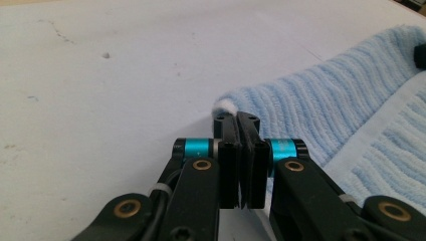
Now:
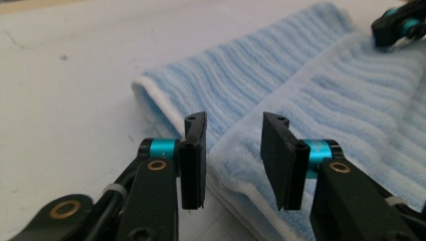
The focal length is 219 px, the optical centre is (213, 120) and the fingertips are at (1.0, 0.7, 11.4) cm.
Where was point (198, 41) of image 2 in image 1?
[239, 52]
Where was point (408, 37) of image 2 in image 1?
out of view
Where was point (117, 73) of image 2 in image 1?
[159, 79]
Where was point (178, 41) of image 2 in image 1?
[219, 49]
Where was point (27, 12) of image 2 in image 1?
[70, 2]
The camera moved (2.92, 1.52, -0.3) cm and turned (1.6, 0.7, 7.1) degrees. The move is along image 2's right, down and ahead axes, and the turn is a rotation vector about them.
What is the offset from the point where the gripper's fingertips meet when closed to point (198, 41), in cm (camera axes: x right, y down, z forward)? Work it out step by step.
In image 1: (239, 52)
Lens distortion: small
With the camera's turn undone = (239, 52) rotated by (-1.6, -0.7, -7.1) degrees = (228, 56)
Disparity in x = 228 - 198 = 30 px
Pixels from centre = 228 - 213 = 15 px
Depth = (focal length * move right - pixels from centre * move ahead) / disparity = (219 * 2.92 - 15 * (-0.3)) / 30 = (639.48 - (-4.5)) / 30 = 643.98 / 30 = 21.5 cm
Right of the camera = (x - centre x) * depth / focal length = (198 - 213) * 21.5 / 219 = -1.5 cm
Down from the camera = (y - centre y) * depth / focal length = (41 - 120) * 21.5 / 219 = -7.8 cm
From the fingertips = (right, down, depth) - fingertips = (-1.5, -7.8, 21.5) - (1.0, 0.7, 11.4) = (-2.5, -8.5, 10.1) cm
If I closed now, would that point be between the fingertips? no
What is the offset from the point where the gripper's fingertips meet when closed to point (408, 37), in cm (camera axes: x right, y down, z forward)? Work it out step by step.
In image 1: out of view, so can't triangulate
Estimated depth ≈ 20.2 cm
Right of the camera ≈ 18.2 cm
Down from the camera ≈ -7.7 cm
From the fingertips = (right, down, depth) - fingertips = (18.2, -7.7, 20.2) - (1.0, 0.7, 11.4) = (17.2, -8.4, 8.8) cm
If I closed now, would that point be between the fingertips? no
